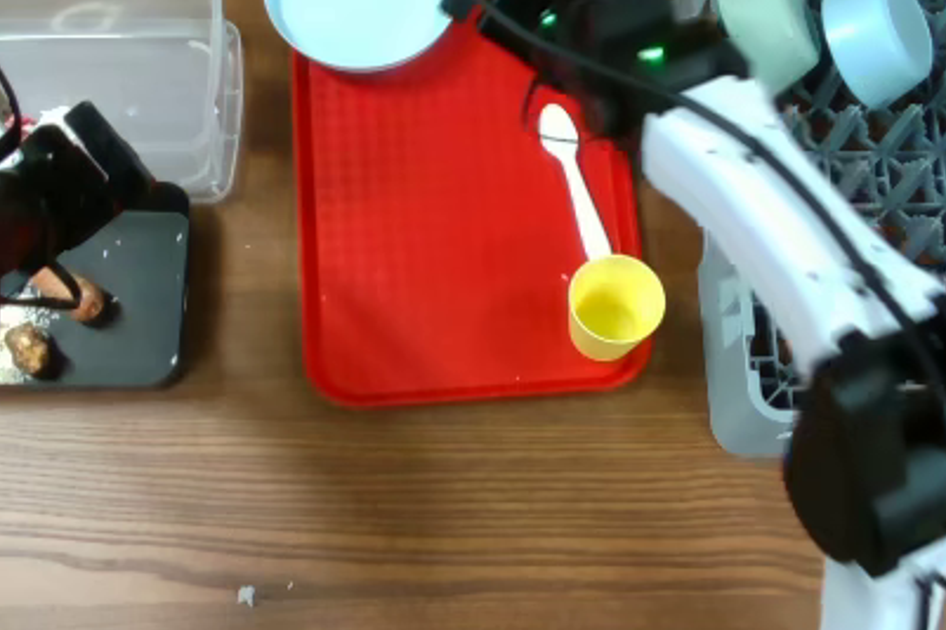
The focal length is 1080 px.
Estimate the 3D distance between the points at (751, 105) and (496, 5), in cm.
22.8
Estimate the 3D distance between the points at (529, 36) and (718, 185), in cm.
23.4
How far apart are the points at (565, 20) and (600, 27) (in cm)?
7.1
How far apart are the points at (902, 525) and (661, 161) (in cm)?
22.3
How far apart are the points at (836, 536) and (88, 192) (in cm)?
47.4
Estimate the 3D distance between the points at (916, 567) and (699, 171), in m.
0.23
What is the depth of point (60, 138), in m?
0.66
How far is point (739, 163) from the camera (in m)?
0.55
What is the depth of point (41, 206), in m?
0.63
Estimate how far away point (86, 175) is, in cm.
66.3
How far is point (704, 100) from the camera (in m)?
0.57
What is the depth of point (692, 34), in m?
0.60
